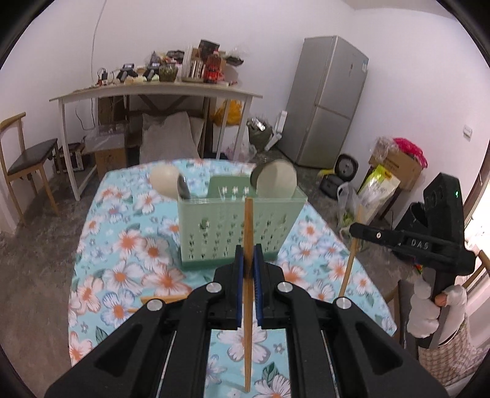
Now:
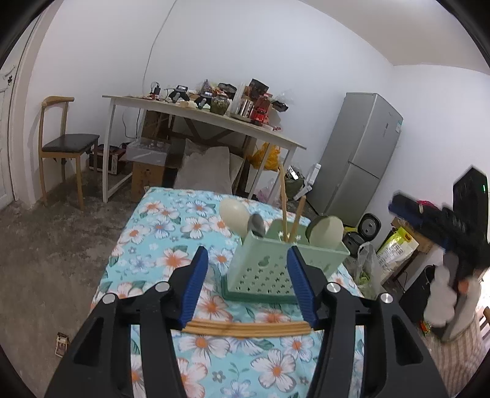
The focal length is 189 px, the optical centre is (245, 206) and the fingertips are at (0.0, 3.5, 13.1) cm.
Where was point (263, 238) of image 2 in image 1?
[193, 200]
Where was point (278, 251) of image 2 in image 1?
[216, 211]
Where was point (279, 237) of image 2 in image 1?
[222, 195]
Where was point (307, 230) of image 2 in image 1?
[251, 182]
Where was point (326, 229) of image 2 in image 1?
[275, 177]
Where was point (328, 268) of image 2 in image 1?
[285, 219]
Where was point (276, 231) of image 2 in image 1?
[217, 189]
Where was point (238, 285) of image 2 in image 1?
[189, 253]
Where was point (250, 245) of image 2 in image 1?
[182, 210]
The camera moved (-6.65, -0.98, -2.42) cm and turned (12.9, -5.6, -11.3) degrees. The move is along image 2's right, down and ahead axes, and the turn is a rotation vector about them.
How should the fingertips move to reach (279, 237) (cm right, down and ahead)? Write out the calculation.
Match in image 1: (222, 195)
Lens distortion: small
Without the rotation = (222, 195) rotated by (-12.9, 5.6, 11.3) degrees = (239, 235)
Shift in x = 239 - 279 = -40 px
Pixels from centre = 239 - 245 = -6 px
Depth = (focal length * move right - pixels from centre * move ahead) / shift = (189 * (-6.65) - (-6) * (-2.42)) / (-40) = (-1256.85 - 14.52) / (-40) = -1271.37 / (-40) = 31.8 cm
Right of the camera ≈ 5.9 cm
Down from the camera ≈ 5.4 cm
From the fingertips = (right, down, depth) - fingertips = (5.9, 5.4, 31.8) - (0.0, 3.5, 13.1) = (5.9, 1.9, 18.7) cm
Would the fingertips close on that exact spot? no
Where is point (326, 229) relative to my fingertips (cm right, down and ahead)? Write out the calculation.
Match in image 1: (275, 177)
Lens distortion: too large to triangulate
Depth by eye ≈ 30.2 cm
Right of the camera ≈ 13.9 cm
Down from the camera ≈ 4.0 cm
From the fingertips = (right, down, depth) - fingertips = (13.9, 4.0, 30.2) - (0.0, 3.5, 13.1) = (13.9, 0.5, 17.1) cm
Would the fingertips close on that exact spot? no
